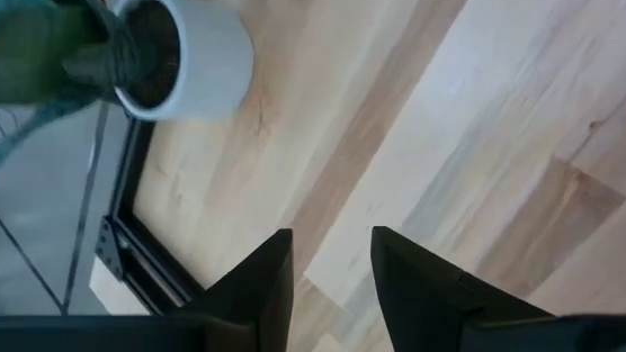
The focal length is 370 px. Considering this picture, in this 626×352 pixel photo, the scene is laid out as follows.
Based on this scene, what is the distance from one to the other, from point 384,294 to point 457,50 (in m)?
0.189

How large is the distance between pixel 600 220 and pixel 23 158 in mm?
3344

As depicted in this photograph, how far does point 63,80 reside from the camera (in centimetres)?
20.6

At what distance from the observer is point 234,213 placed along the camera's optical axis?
1.148 feet

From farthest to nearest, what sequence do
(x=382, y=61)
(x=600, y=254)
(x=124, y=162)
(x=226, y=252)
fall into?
(x=124, y=162) > (x=226, y=252) > (x=382, y=61) > (x=600, y=254)

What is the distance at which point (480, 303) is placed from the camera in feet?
0.205

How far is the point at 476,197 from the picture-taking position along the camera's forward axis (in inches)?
9.38

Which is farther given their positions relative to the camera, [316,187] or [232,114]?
[232,114]

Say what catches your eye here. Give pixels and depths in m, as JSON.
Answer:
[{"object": "pot", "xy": [176, 52], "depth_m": 0.266}]

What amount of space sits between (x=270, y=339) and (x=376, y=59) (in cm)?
22.6

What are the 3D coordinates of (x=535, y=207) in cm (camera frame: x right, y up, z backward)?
(13.3, -1.9, -22.3)

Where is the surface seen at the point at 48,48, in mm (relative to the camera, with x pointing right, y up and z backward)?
(-140, 68, -187)

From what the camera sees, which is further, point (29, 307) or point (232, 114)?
point (29, 307)

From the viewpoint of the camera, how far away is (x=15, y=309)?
10.442 ft

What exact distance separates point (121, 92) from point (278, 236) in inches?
10.22

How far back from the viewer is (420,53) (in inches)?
9.53

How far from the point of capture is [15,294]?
311.5 centimetres

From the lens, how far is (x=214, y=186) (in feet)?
1.177
